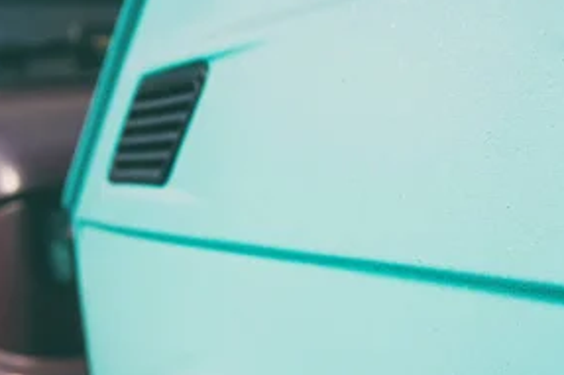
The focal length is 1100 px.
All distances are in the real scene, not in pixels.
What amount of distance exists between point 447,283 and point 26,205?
5.63 feet

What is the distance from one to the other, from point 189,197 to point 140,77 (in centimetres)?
37

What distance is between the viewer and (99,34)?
3573 mm

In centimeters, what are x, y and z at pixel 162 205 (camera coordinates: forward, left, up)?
(159, 17, -3)

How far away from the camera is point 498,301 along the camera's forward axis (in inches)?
37.6

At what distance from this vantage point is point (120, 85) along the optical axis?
1896mm

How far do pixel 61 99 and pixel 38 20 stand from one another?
72cm

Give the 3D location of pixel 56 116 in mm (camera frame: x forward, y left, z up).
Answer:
(2880, 587, 183)

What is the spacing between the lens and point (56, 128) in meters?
2.78

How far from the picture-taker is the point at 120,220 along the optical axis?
1753 mm

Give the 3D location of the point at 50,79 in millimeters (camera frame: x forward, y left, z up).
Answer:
(3452, 720, 335)

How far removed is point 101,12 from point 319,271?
113 inches

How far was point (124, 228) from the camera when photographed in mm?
1740

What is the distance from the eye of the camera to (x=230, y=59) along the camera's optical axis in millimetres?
1438

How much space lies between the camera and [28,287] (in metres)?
2.58

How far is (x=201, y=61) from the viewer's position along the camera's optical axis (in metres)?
1.53
